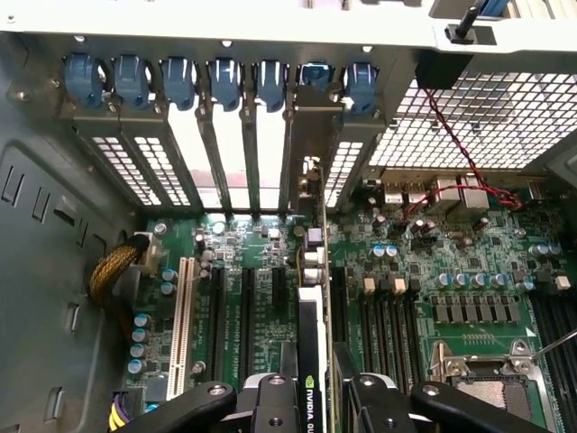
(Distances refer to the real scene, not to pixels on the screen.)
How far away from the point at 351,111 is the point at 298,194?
7.8 centimetres

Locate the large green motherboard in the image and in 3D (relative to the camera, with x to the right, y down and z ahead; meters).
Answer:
[423, 271], at (0.097, 0.037, 0.254)

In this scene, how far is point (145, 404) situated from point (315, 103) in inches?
7.79

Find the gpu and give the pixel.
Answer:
(313, 315)

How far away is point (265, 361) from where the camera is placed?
227mm

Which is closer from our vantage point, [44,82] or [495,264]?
[44,82]

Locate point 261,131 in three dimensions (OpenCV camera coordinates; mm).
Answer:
(-13, -44, 175)

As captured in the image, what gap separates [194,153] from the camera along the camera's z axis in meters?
0.191

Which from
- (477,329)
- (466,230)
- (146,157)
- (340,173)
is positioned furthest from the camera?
(466,230)

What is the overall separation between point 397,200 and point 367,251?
0.140ft

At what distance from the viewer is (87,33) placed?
0.406 feet

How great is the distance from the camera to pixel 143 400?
212mm

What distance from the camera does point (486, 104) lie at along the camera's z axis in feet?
0.603

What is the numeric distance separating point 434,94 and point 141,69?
0.449 ft

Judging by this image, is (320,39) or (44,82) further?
(44,82)

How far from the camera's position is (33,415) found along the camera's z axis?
147 mm

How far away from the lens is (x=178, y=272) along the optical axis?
24.3cm

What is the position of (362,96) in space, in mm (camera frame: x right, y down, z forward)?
(34, -56, 159)

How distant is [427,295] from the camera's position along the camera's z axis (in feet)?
0.815
